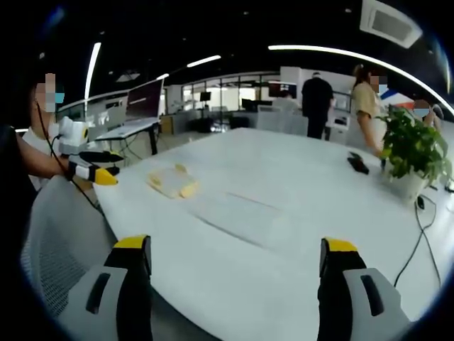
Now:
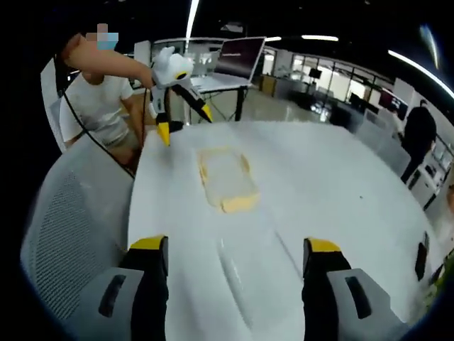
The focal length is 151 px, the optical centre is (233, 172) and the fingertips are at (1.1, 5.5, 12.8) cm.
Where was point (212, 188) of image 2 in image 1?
[167, 190]
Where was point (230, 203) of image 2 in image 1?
[186, 190]
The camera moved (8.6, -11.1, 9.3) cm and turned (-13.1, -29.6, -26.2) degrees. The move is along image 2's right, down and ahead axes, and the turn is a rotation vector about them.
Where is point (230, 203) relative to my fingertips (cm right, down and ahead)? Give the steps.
In image 1: (186, 190)
Lens distortion: small
Without the rotation = (186, 190) rotated by (13.1, 29.6, 26.2) degrees = (268, 151)
Shift in y = 151 - 203 = -52 px
Pixels from centre = 151 - 172 = -21 px
Depth = (focal length * move down - pixels from centre * move ahead) / shift = (151 * (-11.1) - (-21) * 9.3) / (-52) = (-1676.1 - (-195.3)) / (-52) = -1480.8 / (-52) = 28.5 cm
Right of the camera = (x - centre x) * depth / focal length = (230 - 233) * 28.5 / 151 = -0.6 cm
Down from the camera = (y - centre y) * depth / focal length = (203 - 172) * 28.5 / 151 = 5.9 cm
From the fingertips = (right, down, depth) - fingertips = (-0.6, 5.9, 28.5) - (1.1, 5.5, 12.8) = (-1.7, 0.4, 15.7) cm
Is that point where the fingertips would close? no
